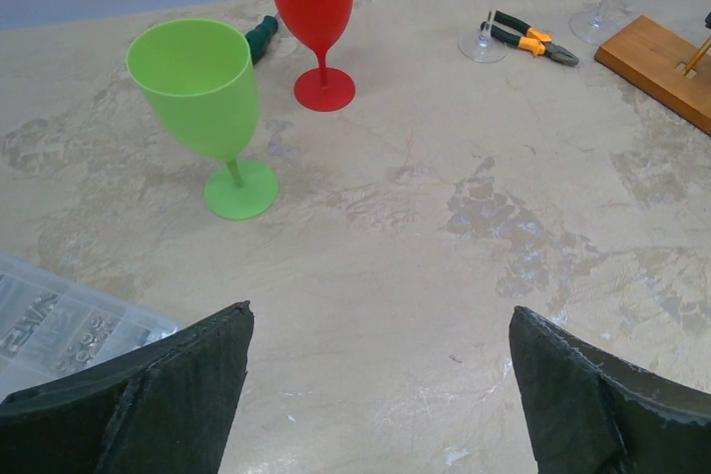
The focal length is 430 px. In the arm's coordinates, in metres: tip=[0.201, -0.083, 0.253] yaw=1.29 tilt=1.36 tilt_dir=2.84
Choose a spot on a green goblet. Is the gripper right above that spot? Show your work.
Green goblet: at (190, 69)
Going straight down, the gripper lands at: (370, 413)
Offset right in the image ≈ -0.156 m
Offset up in the image ≈ 0.241 m
Image right, in the arm's axes = (cos(yaw), sin(yaw)) = (cos(1.29), sin(1.29)) = (0.277, 0.961)
Image up, in the arm's axes = (-sin(yaw), cos(yaw)) = (-0.961, 0.277)
Move = offset right × image right + offset up × image up = -0.156 × (0.277, 0.961) + 0.241 × (-0.961, 0.277) = (-0.275, -0.083) m
Target = tip + move = (0.201, -0.083) + (-0.275, -0.083) = (-0.074, -0.166) m
Length of the move = √((-0.275)² + (-0.083)²) = 0.287 m
Lined up (within 0.02 m)? 0.287 ≥ 0.02, so no
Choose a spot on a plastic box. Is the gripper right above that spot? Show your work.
Plastic box: at (55, 326)
Going straight down, the gripper lands at: (370, 413)
Offset right in the image ≈ -0.245 m
Offset up in the image ≈ 0.053 m
Image right, in the arm's axes = (cos(yaw), sin(yaw)) = (cos(1.29), sin(1.29)) = (0.277, 0.961)
Image up, in the arm's axes = (-sin(yaw), cos(yaw)) = (-0.961, 0.277)
Move = offset right × image right + offset up × image up = -0.245 × (0.277, 0.961) + 0.053 × (-0.961, 0.277) = (-0.119, -0.221) m
Target = tip + move = (0.201, -0.083) + (-0.119, -0.221) = (0.082, -0.304) m
Length of the move = √((-0.119)² + (-0.221)²) = 0.251 m
Lined up (within 0.02 m)? 0.251 ≥ 0.02, so no
